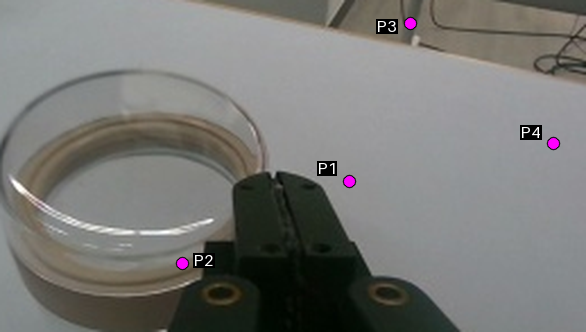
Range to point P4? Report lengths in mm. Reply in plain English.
Point P4 appears at a camera distance of 351 mm.
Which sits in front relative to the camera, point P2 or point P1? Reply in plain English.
In the comparison between point P2 and point P1, the closer to the camera is point P2.
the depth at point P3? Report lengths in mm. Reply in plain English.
The estimated depth of point P3 from the camera is 1750 mm.
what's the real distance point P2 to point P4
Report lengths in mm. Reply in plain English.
Taking depth into account, point P2 and point P4 are 310 mm apart.
